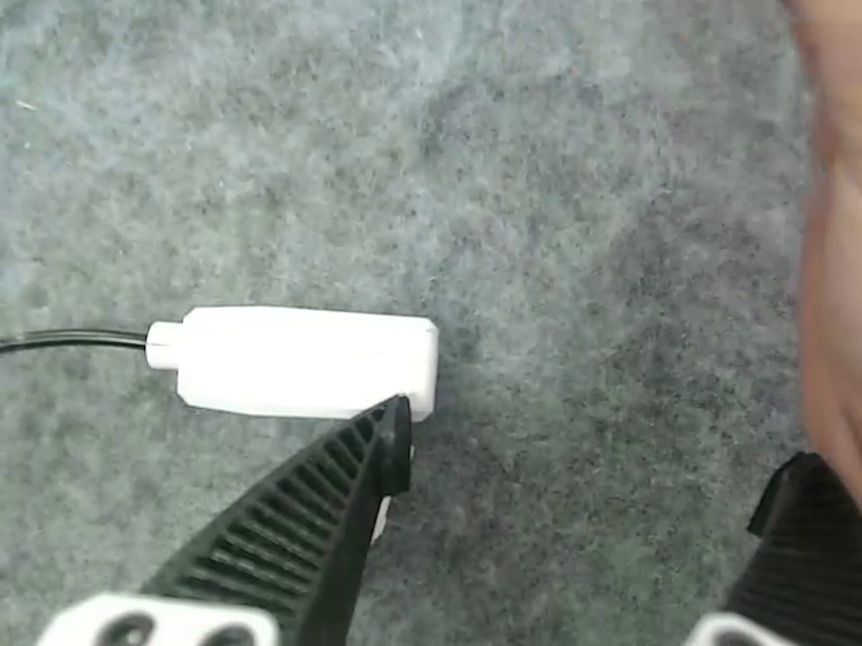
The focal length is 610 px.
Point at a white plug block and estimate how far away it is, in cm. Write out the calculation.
Position in the image: (279, 362)
Edges: (147, 355), (435, 370)
Apparent size = sqrt((435 - 147)^2 + (370 - 355)^2) = 288 px
True size ≈ 6.3 cm
Distance from the camera = focal length * true size / apparent size = 610 * 6.3 / 288 = 13.3 cm
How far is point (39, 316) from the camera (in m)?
0.14
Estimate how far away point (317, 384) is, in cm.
13.2
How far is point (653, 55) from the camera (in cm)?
17.0
